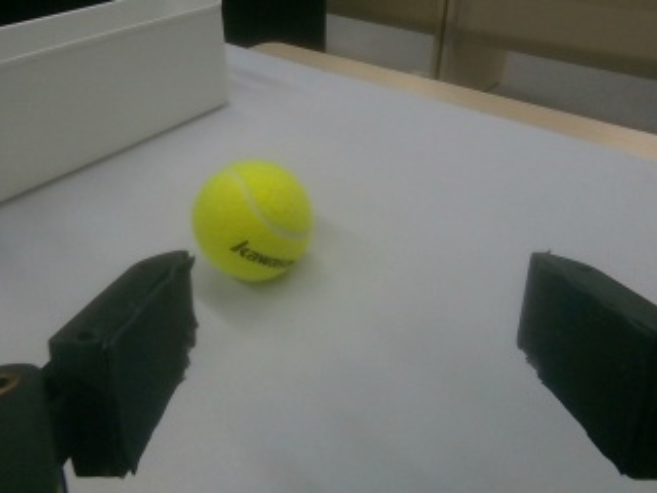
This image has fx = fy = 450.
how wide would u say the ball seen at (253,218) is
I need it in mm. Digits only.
63

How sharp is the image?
Slightly soft and grainy.

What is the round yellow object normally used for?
It is a tennis ball, normally hit with rackets in a game of tennis.

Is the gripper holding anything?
No, its jaws are empty.

